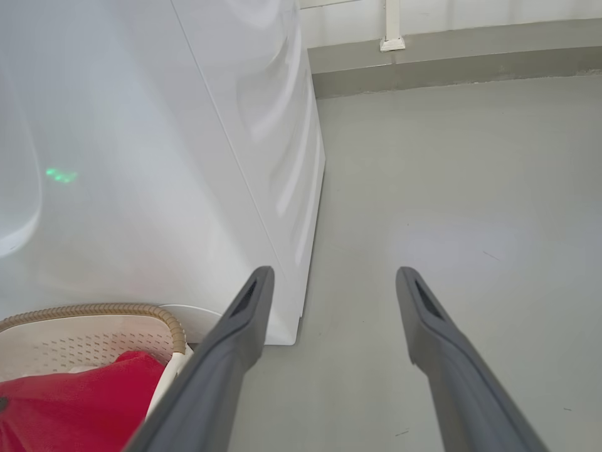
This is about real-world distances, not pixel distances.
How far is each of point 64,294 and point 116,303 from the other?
0.205ft

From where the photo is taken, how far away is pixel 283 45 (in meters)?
0.415

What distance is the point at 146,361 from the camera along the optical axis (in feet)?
1.190

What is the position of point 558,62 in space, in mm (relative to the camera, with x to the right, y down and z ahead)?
(679, -436, 778)

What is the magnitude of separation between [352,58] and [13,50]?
3.118 ft

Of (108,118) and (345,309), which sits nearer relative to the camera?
(108,118)

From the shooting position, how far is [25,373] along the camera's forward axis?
392mm

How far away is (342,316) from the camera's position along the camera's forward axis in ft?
1.429

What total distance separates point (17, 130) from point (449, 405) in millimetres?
288

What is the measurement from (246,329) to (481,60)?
1.007 metres

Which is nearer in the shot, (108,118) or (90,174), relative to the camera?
(108,118)

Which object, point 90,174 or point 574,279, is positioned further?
point 574,279

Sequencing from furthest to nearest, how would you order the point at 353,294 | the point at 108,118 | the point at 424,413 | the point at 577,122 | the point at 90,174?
the point at 577,122 → the point at 353,294 → the point at 424,413 → the point at 90,174 → the point at 108,118

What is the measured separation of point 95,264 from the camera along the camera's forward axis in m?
0.298

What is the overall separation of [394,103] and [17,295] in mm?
877

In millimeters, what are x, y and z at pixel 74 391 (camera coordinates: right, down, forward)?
(-227, 166, 305)

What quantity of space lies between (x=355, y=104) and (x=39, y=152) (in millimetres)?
815

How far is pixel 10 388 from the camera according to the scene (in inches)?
11.44

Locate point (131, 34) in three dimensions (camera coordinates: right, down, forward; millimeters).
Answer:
(-80, -90, 155)

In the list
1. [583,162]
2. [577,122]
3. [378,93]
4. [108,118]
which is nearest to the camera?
[108,118]

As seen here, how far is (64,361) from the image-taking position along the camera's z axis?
414mm

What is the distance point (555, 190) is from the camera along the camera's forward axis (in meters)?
0.515

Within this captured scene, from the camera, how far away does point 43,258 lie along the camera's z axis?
303mm
